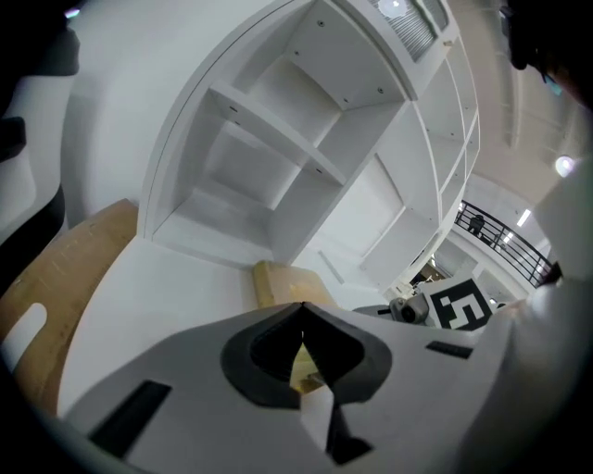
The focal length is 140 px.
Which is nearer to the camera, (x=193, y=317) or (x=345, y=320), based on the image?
(x=345, y=320)

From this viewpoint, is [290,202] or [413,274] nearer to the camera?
[290,202]

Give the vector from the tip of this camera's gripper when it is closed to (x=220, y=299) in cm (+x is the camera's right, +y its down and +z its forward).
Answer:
(-12.7, 4.5, 7.8)

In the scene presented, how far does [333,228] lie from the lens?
0.652m

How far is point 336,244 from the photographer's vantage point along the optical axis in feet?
2.372

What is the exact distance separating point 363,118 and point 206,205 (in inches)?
18.65

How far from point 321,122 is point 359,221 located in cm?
50.0

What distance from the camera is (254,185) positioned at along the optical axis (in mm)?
424

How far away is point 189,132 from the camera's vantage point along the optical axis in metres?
0.137

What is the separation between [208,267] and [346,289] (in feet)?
1.551

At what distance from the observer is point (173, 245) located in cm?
19.6

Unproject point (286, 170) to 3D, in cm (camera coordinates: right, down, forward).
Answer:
(-3.8, -21.3, 43.2)

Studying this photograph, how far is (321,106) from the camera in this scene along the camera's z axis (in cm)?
34.7

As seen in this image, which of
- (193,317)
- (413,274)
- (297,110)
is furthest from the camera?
(413,274)

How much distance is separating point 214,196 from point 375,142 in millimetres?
435

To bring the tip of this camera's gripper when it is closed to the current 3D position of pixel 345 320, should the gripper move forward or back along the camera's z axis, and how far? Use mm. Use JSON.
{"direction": "back", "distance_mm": 39}

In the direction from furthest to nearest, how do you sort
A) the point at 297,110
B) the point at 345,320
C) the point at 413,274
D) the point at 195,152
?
the point at 413,274 → the point at 297,110 → the point at 195,152 → the point at 345,320

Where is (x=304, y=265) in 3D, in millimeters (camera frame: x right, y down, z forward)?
(20, 100, 463)

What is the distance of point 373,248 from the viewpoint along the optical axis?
0.850 m

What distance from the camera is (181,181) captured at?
0.210m

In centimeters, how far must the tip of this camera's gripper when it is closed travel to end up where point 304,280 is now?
18.2

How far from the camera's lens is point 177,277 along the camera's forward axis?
0.166 meters

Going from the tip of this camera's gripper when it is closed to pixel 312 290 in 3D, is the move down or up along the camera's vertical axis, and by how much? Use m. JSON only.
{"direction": "down", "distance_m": 0.059}

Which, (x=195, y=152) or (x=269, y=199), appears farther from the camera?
(x=269, y=199)

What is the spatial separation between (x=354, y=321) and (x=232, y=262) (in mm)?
249

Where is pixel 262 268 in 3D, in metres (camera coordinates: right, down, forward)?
(-0.067, 0.061, 0.253)

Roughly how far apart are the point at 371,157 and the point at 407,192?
54.3 centimetres
